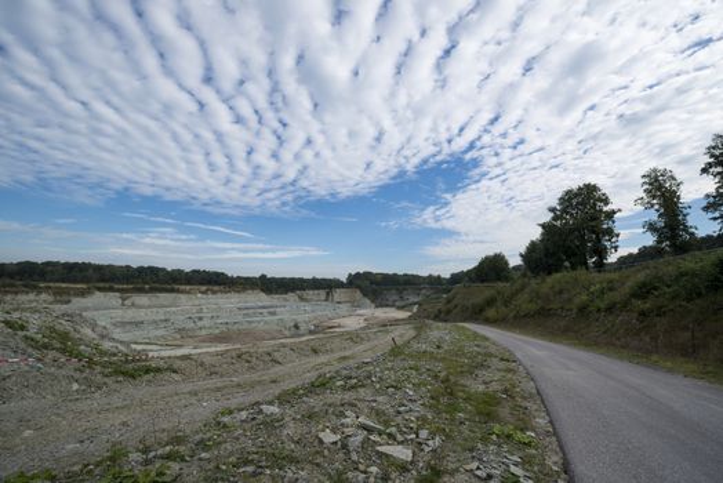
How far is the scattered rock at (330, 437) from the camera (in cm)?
644.3
